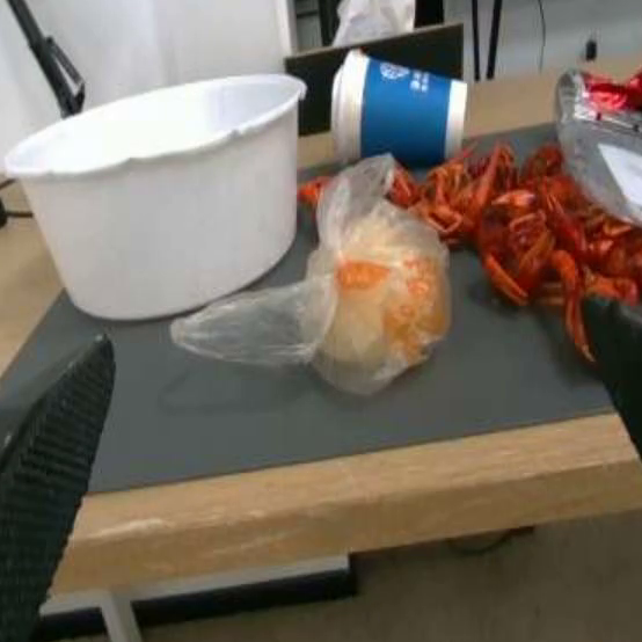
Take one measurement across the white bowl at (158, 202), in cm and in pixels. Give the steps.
Physical span ≈ 18.3 cm
Endpoints: (45, 241), (295, 157)
Span in the image = √((295 − 45)² + (241 − 157)²) = 264 px
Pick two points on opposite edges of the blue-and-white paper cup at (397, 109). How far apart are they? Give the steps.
Physical span ≈ 12.1 cm
Endpoints: (332, 104), (463, 114)
Span in the image = √((463 − 332)² + (114 − 104)²) = 131 px
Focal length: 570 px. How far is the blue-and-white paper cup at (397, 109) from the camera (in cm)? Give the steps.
Distance from the camera = focal length × physical span ÷ span in the image = 570 × 12.1 ÷ 131 = 52.6 cm
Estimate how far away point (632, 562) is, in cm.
111.4
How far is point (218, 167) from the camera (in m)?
0.36
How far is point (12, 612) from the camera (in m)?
0.08
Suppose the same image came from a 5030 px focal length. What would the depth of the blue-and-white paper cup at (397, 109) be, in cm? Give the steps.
Distance from the camera = focal length × physical span ÷ span in the image = 5030 × 12.1 ÷ 131 = 464.6 cm
